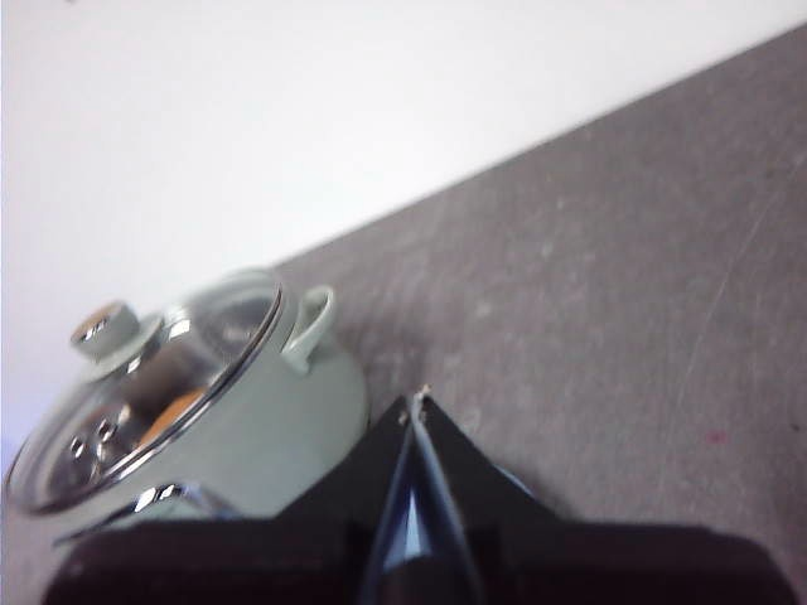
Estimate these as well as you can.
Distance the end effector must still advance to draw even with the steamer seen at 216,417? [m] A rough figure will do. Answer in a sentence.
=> The approach-axis offset between the TCP and the steamer seen at 216,417 is 0.18 m.
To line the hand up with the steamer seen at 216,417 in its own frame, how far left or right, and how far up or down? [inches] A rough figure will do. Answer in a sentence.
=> In the gripper frame, pointing the fingers straight at the steamer seen at 216,417 calls for a shift of 5 in left and 5 in down.
